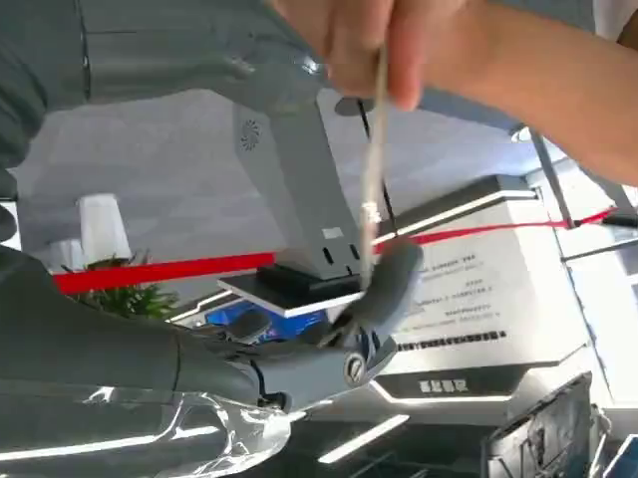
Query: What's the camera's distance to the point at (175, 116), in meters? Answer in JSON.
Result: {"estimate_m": 2.03}
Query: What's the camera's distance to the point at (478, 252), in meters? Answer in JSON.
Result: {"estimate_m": 5.29}
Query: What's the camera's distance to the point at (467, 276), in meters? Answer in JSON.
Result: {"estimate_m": 5.38}
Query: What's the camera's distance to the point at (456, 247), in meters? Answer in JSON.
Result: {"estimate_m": 5.46}
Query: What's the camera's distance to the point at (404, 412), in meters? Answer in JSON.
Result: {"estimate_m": 6.05}
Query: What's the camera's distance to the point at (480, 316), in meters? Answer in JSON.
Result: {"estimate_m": 5.29}
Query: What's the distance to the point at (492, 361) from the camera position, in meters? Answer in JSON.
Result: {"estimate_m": 5.20}
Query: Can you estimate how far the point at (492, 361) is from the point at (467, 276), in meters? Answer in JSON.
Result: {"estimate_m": 1.06}
